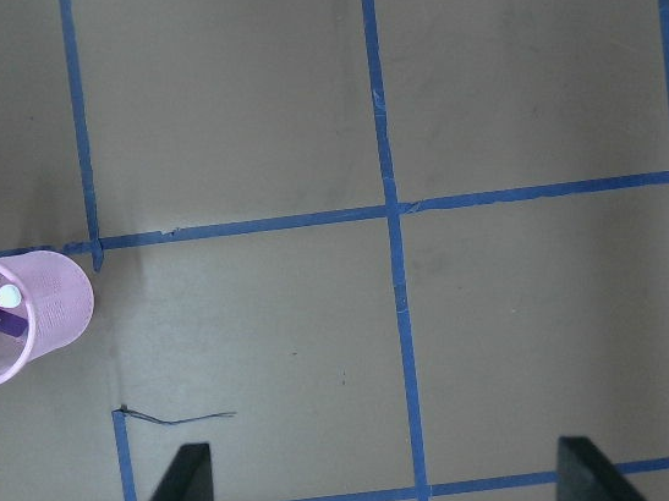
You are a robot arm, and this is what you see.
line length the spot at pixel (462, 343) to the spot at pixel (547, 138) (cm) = 18.3
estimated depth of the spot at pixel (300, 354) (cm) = 47.6
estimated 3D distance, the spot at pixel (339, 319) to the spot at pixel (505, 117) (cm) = 21.5
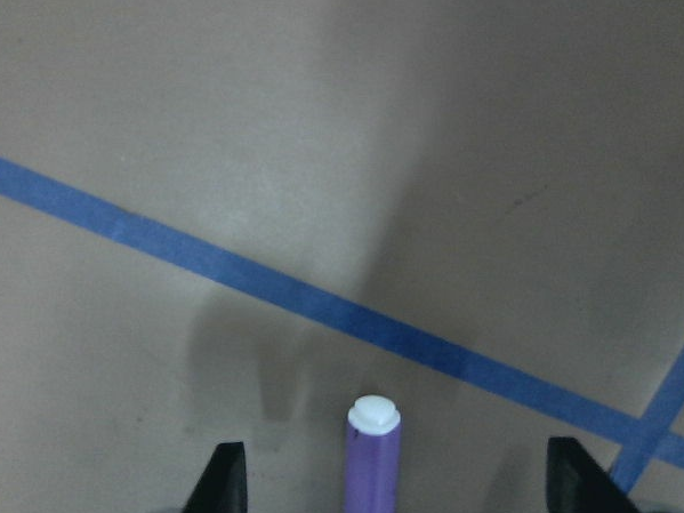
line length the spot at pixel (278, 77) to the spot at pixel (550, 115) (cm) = 7.4
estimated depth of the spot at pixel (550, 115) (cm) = 14.2
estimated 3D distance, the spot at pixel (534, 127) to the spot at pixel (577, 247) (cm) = 3.6
